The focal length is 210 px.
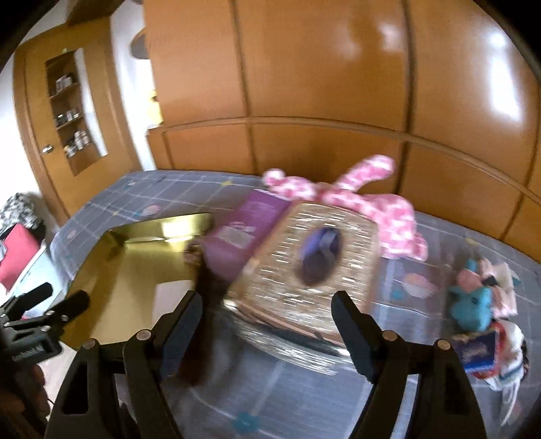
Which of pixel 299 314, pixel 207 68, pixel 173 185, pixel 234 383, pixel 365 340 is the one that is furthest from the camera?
pixel 173 185

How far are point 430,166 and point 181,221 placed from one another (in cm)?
53.6

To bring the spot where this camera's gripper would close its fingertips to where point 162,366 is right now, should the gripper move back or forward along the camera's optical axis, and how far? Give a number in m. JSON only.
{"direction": "back", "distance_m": 0.071}

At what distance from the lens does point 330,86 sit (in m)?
0.338

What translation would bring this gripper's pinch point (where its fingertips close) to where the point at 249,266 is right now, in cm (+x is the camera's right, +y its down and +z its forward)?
(-1.7, -0.8, 5.9)

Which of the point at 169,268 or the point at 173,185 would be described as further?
the point at 173,185

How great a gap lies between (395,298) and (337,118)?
369mm

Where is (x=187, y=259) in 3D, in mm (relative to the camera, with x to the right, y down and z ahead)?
(-130, 39, 328)

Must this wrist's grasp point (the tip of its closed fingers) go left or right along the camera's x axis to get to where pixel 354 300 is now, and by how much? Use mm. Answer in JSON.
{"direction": "right", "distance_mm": 70}

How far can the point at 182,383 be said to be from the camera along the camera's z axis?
188mm

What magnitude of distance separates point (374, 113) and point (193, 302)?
0.452 meters

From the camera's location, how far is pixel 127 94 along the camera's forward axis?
1212 mm

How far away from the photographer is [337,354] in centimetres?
13.0

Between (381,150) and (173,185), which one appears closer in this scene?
(381,150)

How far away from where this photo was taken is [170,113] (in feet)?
1.883

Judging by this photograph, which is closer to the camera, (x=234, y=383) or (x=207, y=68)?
(x=234, y=383)

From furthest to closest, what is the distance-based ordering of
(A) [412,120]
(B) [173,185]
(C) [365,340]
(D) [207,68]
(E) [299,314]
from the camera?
(B) [173,185]
(D) [207,68]
(A) [412,120]
(E) [299,314]
(C) [365,340]

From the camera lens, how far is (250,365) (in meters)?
0.205

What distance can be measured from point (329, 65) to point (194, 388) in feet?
1.910

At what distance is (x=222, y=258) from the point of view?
0.219m

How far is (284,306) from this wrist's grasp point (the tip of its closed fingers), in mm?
33

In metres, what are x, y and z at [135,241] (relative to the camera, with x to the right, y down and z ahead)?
(-0.290, 0.014, 0.397)

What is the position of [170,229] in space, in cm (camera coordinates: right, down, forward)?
(-18.8, -1.3, 38.0)

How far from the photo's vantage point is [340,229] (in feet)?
0.692

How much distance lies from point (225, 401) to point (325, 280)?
17.3 centimetres

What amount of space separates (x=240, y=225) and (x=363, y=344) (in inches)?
7.53

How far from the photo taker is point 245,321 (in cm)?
16.1
